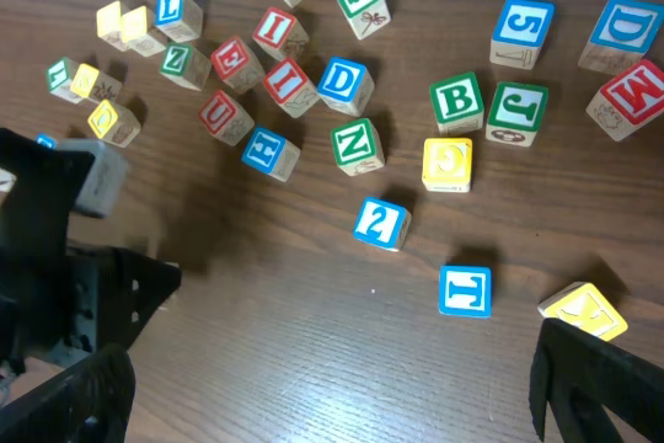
Right now, the yellow cube near x=449, y=151 is 20.1 cm from the gripper tips.
Counting only the direction the gripper points, the blue-faced cube near x=383, y=217 is ahead of the jaw tips by 17.5 cm.
The picture puts the blue-edged cube near x=465, y=281 at a depth of 24.6 cm.
Horizontally, the blue-edged cube near x=465, y=281 is offset from the gripper to the right.
